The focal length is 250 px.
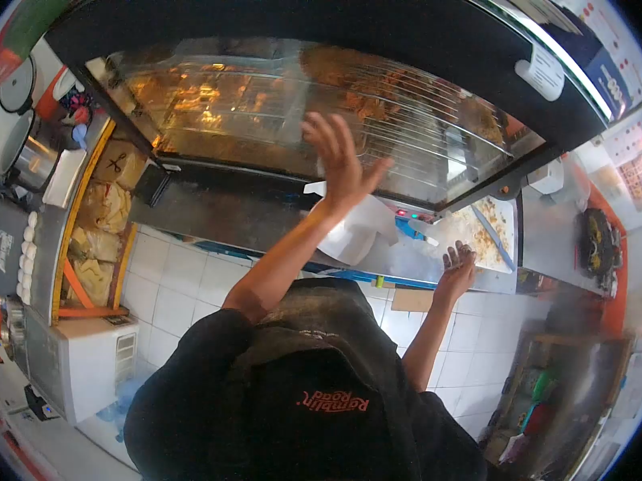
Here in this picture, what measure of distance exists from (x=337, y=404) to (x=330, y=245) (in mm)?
513

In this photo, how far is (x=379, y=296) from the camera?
160.6 centimetres

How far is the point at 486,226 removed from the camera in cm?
77.5

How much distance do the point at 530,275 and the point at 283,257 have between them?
2266 millimetres

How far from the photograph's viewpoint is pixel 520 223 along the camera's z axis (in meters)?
0.83

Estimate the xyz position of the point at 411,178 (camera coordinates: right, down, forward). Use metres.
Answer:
(0.243, -0.166, 0.619)

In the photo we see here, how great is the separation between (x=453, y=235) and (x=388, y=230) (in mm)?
163

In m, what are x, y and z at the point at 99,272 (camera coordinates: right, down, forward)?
(-1.298, 0.203, 1.006)

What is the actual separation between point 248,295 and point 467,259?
1.467 feet

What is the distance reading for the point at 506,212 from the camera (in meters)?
0.80

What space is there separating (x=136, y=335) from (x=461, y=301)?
2341mm

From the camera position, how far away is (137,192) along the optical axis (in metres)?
0.74

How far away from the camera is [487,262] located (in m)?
0.75

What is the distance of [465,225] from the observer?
1.736ft

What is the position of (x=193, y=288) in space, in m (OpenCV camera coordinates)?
(-0.826, 0.318, 1.430)

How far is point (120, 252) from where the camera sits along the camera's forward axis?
121.0cm

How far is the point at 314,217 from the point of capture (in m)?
0.42

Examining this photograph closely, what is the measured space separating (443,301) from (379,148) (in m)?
0.43
